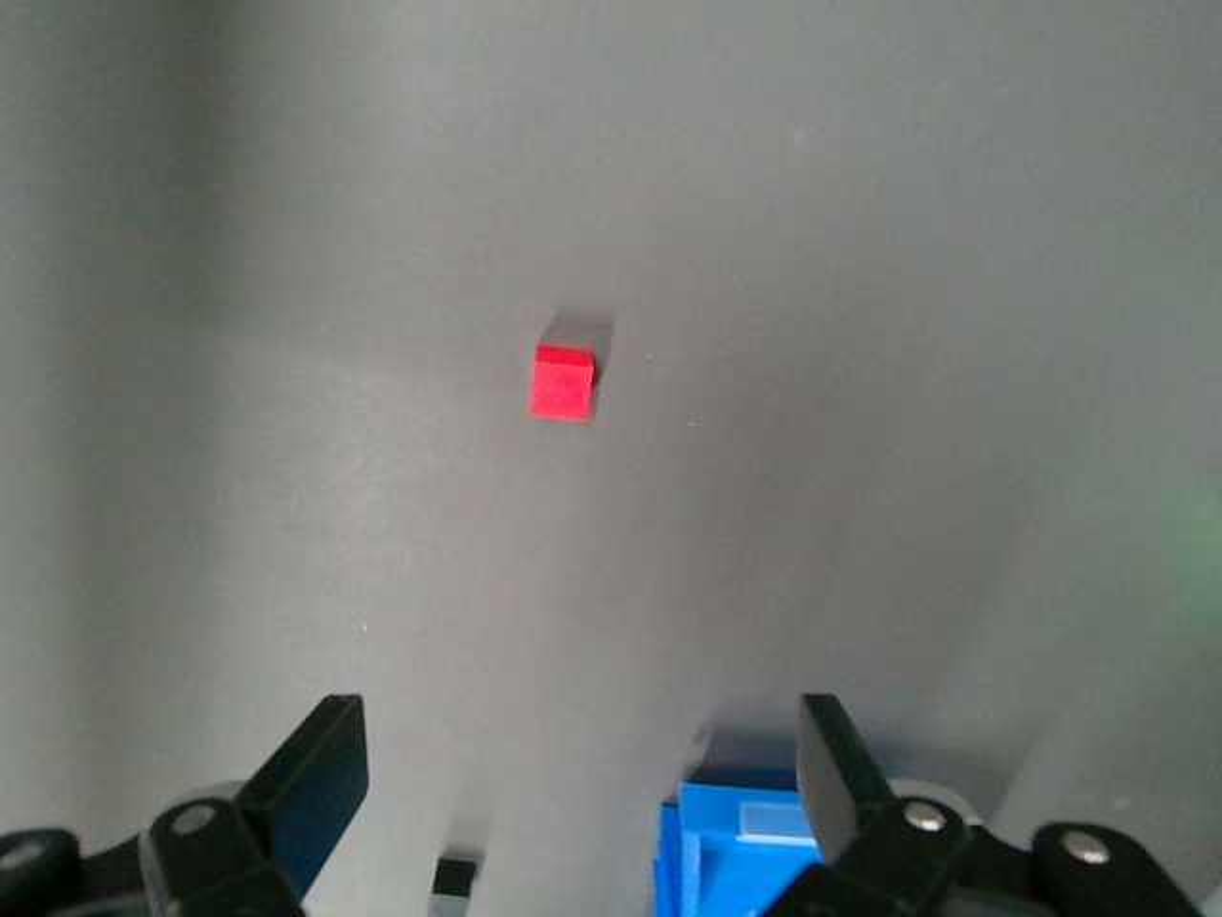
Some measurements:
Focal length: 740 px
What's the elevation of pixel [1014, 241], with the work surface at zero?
0 millimetres

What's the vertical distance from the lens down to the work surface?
465 millimetres

